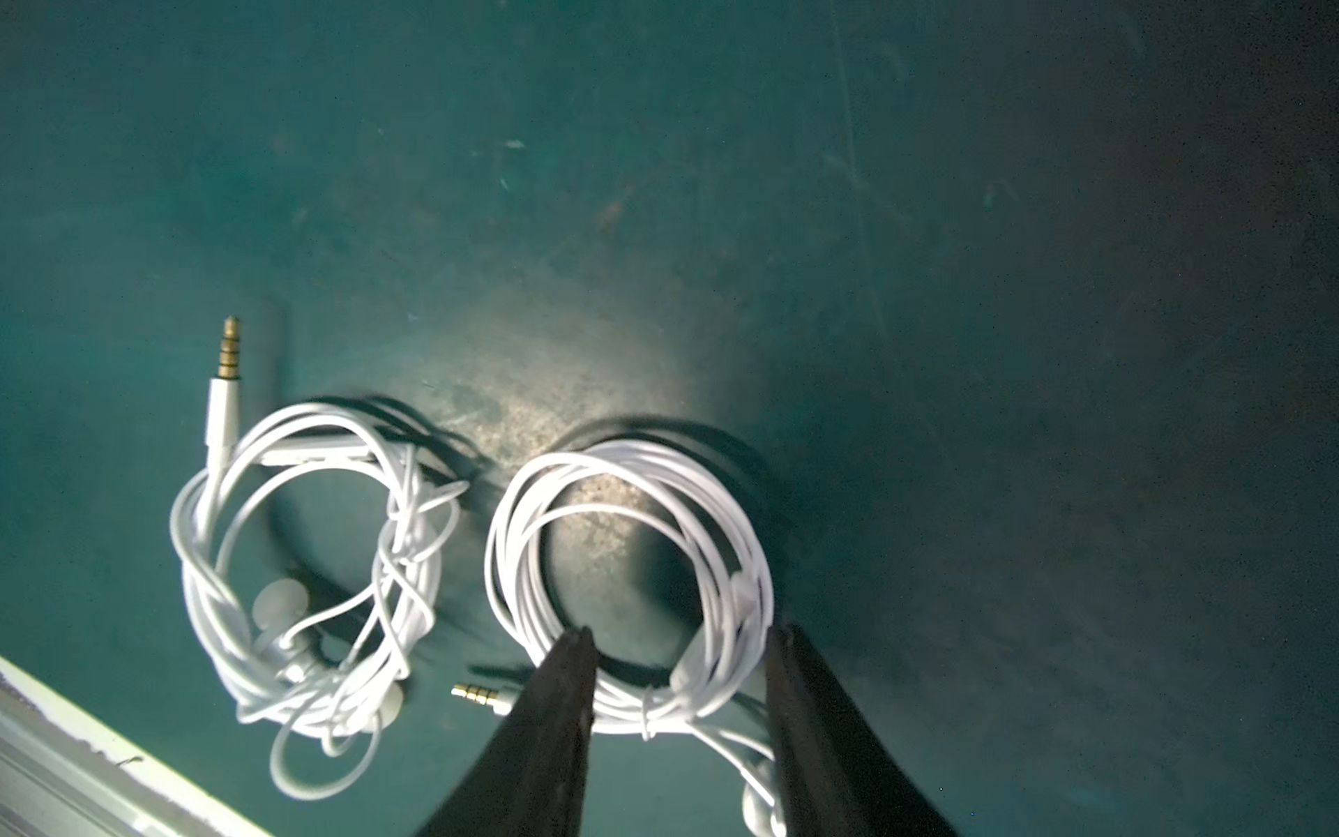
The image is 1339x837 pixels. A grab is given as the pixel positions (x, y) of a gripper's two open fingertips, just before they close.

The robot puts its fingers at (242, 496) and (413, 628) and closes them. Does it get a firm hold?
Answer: No

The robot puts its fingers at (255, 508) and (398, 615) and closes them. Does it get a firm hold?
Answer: No

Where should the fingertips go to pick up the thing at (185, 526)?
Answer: [[196, 466], [463, 662]]

